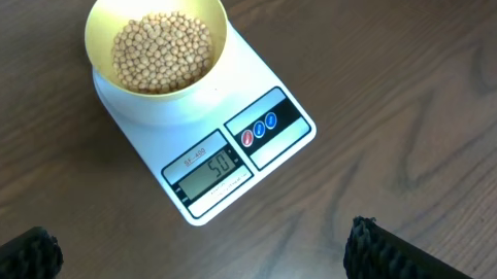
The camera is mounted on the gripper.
Query: The display at (x=208, y=165) — how far ahead of the fingertips along the approach axis, in cm? Just the number.
Result: 19.1
Query: so is the bowl at (x=102, y=3) left of the tool tip or what
Write 1 for yes and 0 for no.
Result: 1
Query: Report the distance the bowl at (x=102, y=3) lies ahead of the fingertips along the gripper's heading. (Unit: cm) Just the number.
Result: 23.5
Query: Could you work out how far sideways the hand needs to shift to line up with the display at (x=208, y=165), in cm? Just the number. Use signs: + is right.
Result: +0.7
